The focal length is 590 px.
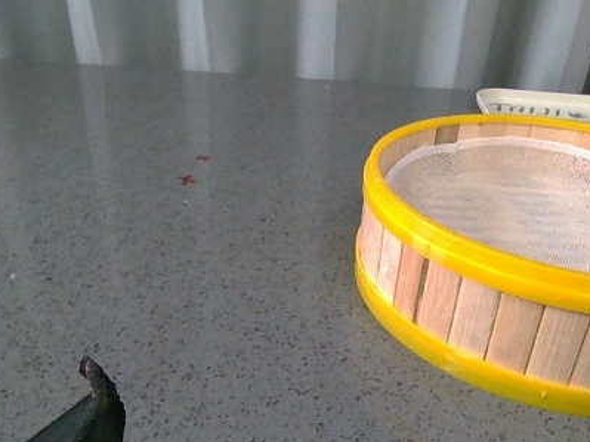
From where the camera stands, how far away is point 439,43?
0.72 metres

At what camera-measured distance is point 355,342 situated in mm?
284

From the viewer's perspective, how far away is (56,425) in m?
0.08

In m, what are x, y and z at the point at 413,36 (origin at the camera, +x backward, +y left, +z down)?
(-0.734, -0.144, -0.222)

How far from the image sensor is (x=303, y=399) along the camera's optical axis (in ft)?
0.81

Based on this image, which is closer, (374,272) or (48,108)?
(374,272)

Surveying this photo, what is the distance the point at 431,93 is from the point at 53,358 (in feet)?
1.90

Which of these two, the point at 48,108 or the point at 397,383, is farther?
the point at 48,108

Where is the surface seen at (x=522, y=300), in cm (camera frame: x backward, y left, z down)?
(-23.1, -9.1, 3.2)

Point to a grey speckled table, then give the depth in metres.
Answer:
(135, 287), 0.323 metres

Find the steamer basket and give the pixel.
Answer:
[571, 257]

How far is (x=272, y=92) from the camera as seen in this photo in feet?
2.33

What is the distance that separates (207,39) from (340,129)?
250 millimetres

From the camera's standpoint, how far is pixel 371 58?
0.75 m

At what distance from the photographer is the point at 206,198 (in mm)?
430

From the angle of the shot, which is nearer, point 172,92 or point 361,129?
point 361,129

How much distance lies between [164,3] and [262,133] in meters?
0.28

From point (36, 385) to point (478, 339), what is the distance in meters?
0.19

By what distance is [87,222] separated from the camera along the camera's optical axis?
391 millimetres
